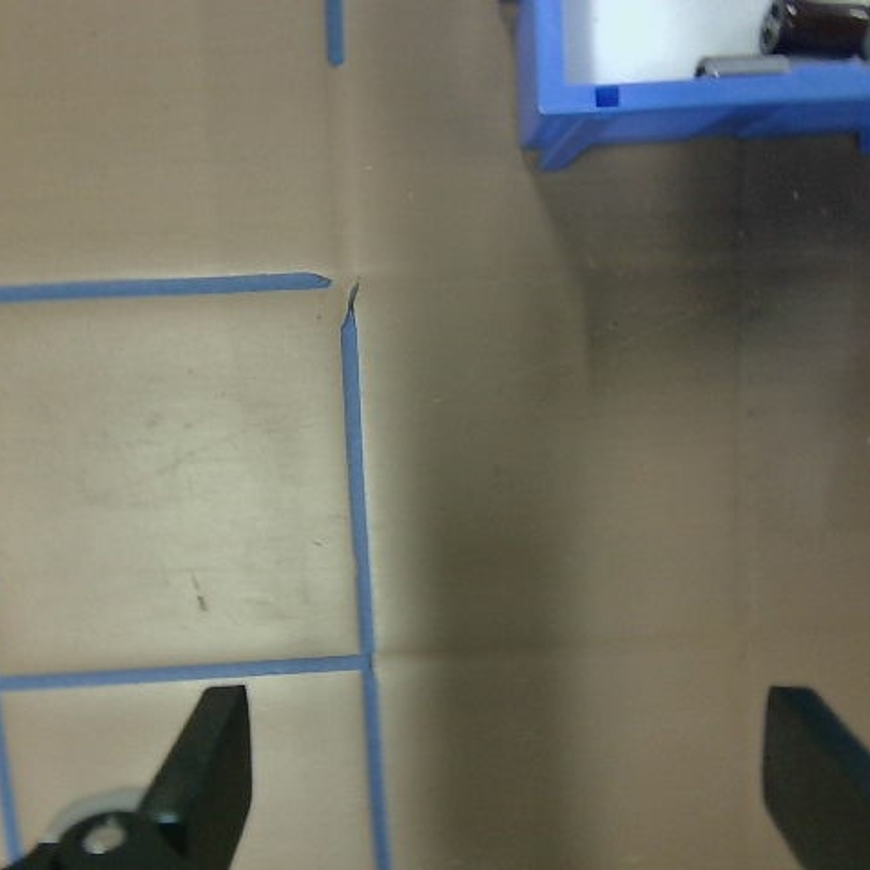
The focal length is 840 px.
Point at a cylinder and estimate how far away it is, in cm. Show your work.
Position in the image: (820, 28)
Endpoints: (764, 25), (869, 31)
Size in pixels = sqrt((869 - 764)**2 + (31 - 25)**2) = 105 px
Actual size ~ 5.4 cm
Distance = focal length * actual size / size in pixels = 840 * 5.4 / 105 = 43.2 cm
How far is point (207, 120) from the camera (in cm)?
48.2
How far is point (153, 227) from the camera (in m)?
0.49
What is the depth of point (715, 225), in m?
0.49
